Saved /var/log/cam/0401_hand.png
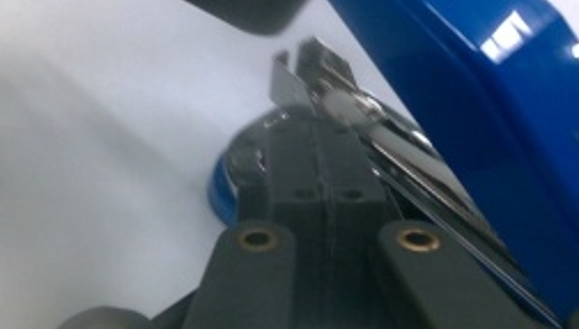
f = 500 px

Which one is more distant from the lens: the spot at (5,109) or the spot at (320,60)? spot at (5,109)
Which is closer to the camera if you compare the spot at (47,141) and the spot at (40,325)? spot at (40,325)
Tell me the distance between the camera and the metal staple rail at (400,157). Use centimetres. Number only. 11.2
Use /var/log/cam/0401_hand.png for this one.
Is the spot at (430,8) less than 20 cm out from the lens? Yes.
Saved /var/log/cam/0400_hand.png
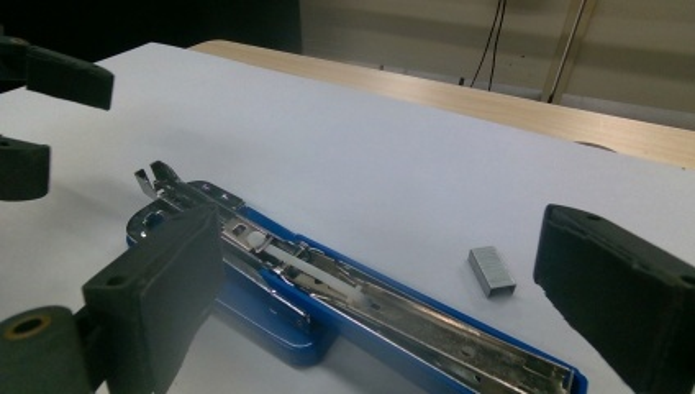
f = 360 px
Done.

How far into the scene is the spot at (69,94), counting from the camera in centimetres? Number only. 20.3
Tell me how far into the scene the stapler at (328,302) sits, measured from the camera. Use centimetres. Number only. 13.1
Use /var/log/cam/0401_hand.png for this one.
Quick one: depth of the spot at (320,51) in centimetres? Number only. 12.1
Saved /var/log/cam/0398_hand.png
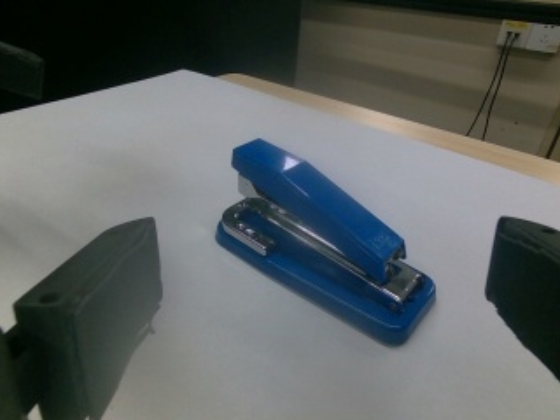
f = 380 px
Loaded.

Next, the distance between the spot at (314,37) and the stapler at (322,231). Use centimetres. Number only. 152.2
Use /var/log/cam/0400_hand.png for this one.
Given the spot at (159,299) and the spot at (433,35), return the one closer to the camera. spot at (159,299)
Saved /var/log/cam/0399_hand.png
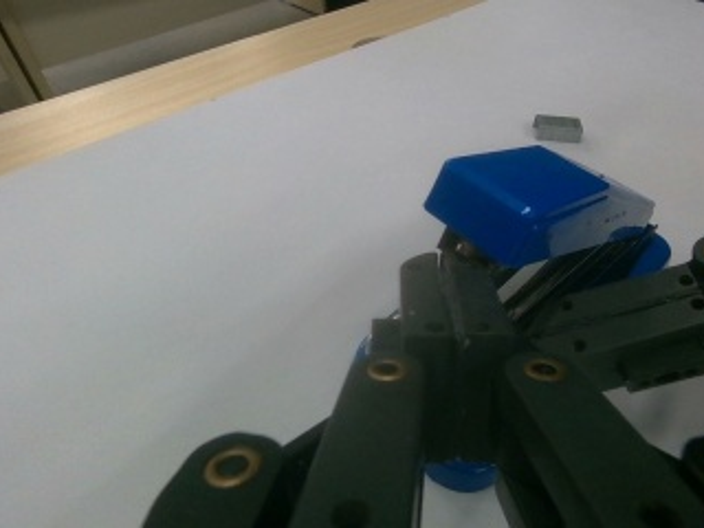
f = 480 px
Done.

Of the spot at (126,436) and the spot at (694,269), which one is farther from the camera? spot at (126,436)
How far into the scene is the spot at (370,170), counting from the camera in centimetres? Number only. 22.9
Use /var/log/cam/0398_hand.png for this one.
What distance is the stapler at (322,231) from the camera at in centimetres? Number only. 19.8
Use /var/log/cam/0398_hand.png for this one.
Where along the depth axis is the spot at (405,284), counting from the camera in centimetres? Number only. 19.0
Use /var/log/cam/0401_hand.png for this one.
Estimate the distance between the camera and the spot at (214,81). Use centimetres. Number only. 17.1
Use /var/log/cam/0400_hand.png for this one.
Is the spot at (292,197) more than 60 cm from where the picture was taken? No.
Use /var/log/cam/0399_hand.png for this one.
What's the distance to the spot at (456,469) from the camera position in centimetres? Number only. 12.8
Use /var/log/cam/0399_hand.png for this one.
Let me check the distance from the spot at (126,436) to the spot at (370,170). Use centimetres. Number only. 14.8
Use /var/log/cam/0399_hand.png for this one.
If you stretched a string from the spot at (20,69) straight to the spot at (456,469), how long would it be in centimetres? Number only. 138.4
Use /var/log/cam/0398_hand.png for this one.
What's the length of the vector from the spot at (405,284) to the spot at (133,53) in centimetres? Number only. 84.2
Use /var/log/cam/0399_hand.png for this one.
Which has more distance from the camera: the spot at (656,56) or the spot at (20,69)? spot at (20,69)
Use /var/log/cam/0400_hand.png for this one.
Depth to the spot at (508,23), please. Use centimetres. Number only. 118.0
